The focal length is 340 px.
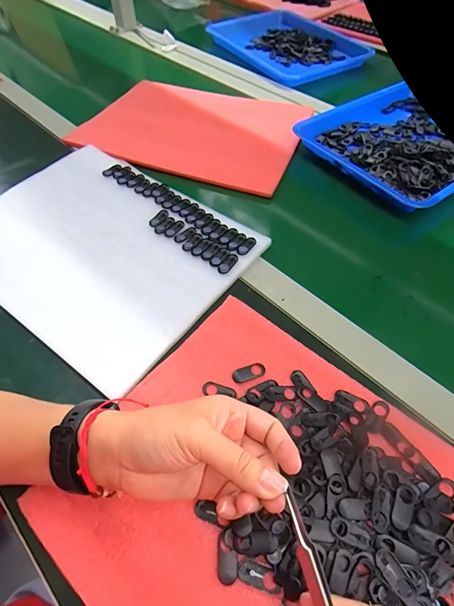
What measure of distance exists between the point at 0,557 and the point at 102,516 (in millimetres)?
903

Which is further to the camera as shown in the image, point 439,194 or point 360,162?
point 360,162

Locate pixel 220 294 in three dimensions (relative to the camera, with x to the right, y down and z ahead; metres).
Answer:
(-0.007, -0.009, 0.385)

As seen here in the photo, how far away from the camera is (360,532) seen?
246mm

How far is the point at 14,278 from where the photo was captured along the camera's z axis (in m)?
0.405

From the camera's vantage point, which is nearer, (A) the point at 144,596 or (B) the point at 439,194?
(A) the point at 144,596

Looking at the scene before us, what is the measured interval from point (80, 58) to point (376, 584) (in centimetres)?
136.5

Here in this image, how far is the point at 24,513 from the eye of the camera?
268 mm

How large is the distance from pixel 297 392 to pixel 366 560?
0.426 ft

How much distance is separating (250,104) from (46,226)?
0.439 meters

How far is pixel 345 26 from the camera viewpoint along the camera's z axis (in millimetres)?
893

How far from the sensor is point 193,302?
1.229 ft

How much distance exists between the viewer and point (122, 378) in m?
0.324

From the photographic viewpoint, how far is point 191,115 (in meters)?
0.641

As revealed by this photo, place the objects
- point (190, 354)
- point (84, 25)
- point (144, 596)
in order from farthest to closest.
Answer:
point (84, 25), point (190, 354), point (144, 596)

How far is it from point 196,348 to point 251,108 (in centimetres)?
51.1

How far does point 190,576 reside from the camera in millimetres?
241

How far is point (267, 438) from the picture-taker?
0.240m

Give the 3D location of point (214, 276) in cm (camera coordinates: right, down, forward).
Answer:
(-1.4, -3.0, 39.5)

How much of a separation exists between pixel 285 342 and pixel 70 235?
30.0cm

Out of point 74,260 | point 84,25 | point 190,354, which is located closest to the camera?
point 190,354

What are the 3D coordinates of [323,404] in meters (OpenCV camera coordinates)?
(0.087, 0.091, 0.306)

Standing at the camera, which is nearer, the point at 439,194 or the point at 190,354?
the point at 190,354
